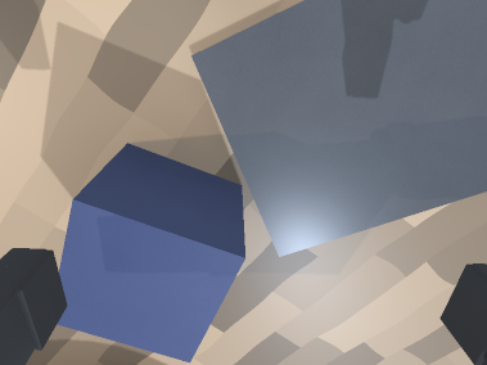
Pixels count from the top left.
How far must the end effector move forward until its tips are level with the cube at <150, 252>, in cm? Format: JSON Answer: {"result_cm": 1.2}
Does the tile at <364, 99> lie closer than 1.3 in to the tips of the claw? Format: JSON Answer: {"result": false}
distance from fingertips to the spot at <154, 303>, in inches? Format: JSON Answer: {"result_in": 1.5}
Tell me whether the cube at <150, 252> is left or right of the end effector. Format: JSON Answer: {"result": "left"}
